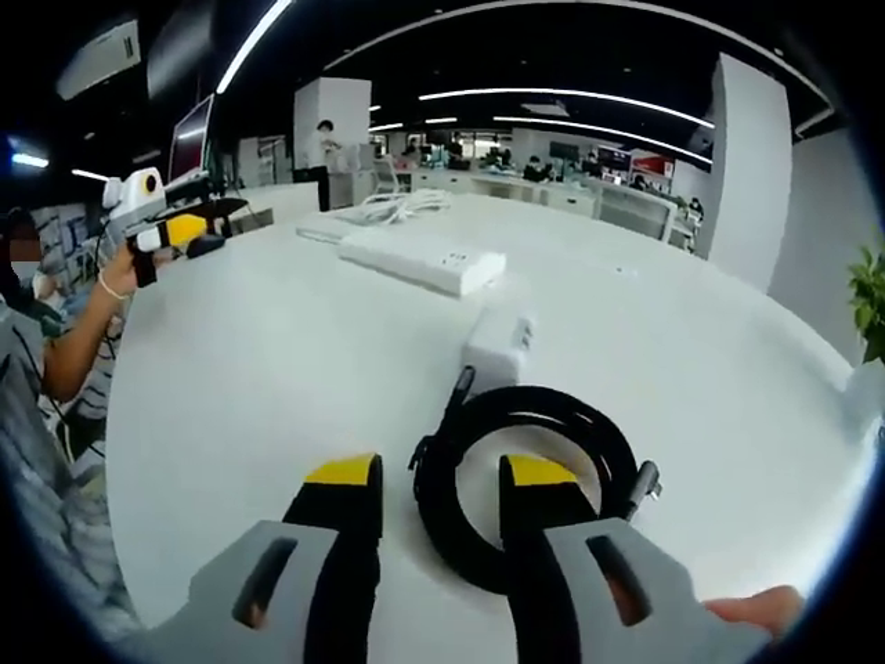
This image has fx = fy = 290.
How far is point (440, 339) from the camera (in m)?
0.24
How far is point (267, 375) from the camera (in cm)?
17.9
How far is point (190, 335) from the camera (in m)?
0.21
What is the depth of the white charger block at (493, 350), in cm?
16.3
